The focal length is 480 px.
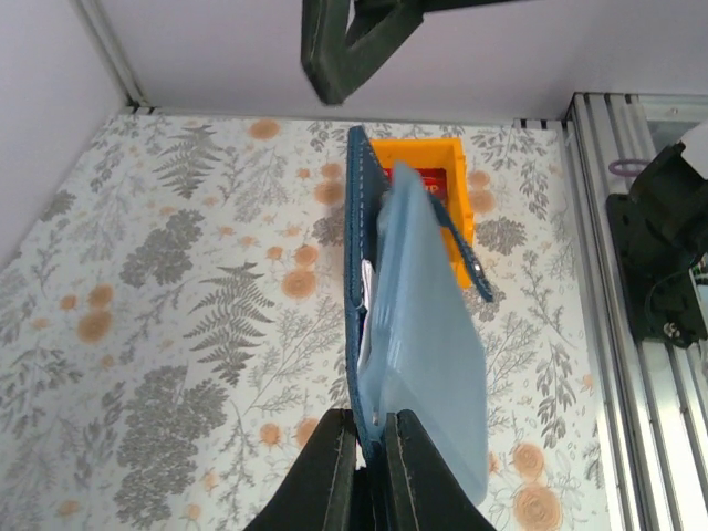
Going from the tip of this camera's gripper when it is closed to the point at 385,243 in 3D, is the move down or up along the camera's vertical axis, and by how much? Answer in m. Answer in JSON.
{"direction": "up", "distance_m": 0.039}

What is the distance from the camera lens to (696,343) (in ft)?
1.56

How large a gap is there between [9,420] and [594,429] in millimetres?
581

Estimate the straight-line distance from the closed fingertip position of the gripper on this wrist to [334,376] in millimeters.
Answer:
406

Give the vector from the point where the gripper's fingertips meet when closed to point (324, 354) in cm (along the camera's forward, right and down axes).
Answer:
(41.3, -3.4, 6.0)

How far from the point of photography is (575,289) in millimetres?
529

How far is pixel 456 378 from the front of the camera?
131 millimetres

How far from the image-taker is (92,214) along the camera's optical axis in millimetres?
654

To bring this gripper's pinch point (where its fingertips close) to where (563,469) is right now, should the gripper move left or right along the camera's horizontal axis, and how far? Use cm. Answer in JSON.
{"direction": "right", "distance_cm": 18.5}

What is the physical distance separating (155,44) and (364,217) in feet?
2.58

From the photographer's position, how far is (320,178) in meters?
0.66

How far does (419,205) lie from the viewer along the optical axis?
0.12 metres

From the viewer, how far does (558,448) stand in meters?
0.43

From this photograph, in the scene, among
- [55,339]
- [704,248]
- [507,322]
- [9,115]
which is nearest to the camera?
[704,248]

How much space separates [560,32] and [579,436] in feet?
1.74

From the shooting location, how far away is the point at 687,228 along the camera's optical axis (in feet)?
1.39

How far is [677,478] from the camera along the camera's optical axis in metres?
0.41

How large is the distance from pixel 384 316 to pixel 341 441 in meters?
0.03

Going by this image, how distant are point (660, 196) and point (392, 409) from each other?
45.6 cm

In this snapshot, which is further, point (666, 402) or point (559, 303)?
point (559, 303)

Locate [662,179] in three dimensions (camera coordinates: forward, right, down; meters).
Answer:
(0.436, 0.287, -0.080)

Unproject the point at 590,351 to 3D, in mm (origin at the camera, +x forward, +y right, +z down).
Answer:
(486, 243, 88)

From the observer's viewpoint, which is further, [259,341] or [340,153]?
[340,153]

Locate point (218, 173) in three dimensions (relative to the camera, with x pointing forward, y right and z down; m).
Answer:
(0.681, -0.192, -0.131)

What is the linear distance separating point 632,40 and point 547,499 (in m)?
0.60

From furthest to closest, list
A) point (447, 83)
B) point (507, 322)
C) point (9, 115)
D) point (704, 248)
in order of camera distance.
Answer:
point (447, 83) → point (9, 115) → point (507, 322) → point (704, 248)

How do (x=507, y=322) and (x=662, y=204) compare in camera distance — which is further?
(x=507, y=322)
